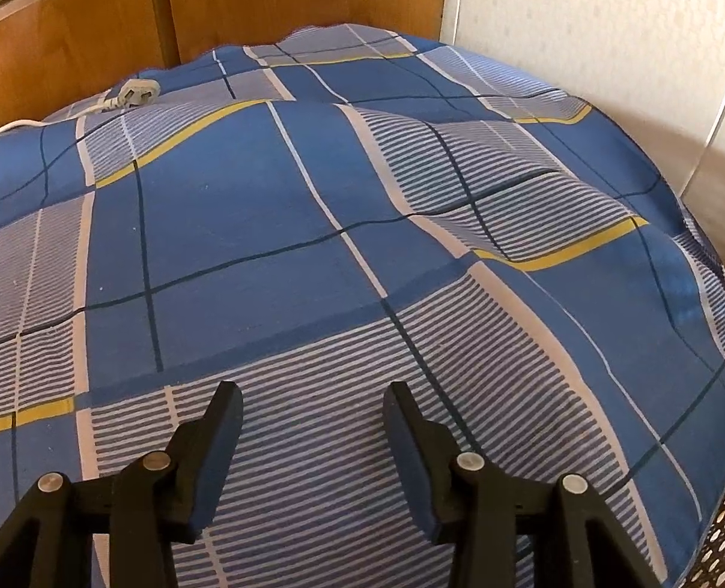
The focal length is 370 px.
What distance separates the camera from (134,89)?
23.1 cm

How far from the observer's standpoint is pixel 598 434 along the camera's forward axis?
0.301 ft

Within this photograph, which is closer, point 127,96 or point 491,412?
point 491,412

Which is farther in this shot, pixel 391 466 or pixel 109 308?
pixel 109 308

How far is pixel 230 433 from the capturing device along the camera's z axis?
0.09 m

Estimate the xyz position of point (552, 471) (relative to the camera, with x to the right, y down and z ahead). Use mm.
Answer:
(61, 54, 94)

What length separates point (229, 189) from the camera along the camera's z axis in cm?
18.7

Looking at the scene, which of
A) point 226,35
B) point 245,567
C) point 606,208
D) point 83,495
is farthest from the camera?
point 226,35

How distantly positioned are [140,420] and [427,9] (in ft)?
1.90

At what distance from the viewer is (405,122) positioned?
188 millimetres

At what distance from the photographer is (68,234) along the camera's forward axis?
0.16 meters

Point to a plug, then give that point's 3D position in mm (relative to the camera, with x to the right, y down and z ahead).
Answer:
[134, 95], at (-184, -168, 232)

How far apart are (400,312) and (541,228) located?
9.8 centimetres

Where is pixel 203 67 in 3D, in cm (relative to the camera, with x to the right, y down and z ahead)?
(-15.8, -24.0, 30.7)

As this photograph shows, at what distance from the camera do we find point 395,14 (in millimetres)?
403

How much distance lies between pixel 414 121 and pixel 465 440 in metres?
0.16

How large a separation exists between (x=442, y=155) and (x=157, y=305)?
6.26 inches

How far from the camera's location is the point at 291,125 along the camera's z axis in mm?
189
